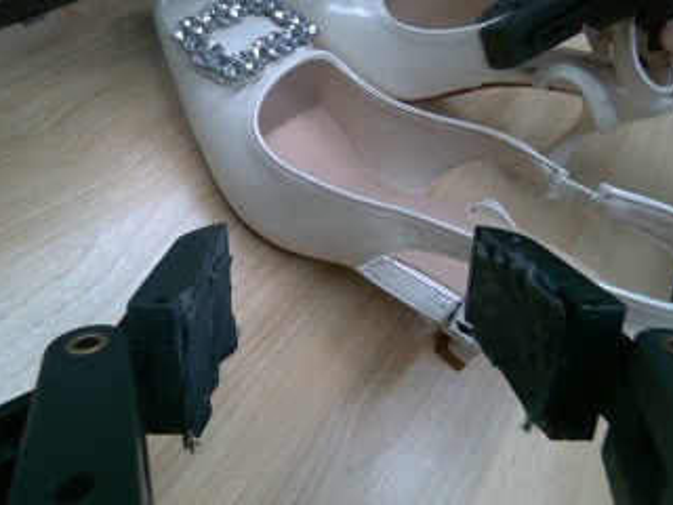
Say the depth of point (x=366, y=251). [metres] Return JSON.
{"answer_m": 0.161}
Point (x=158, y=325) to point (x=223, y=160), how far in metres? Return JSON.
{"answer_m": 0.121}
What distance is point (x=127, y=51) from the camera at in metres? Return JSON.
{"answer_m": 0.203}
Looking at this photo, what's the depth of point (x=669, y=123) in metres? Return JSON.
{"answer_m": 0.444}
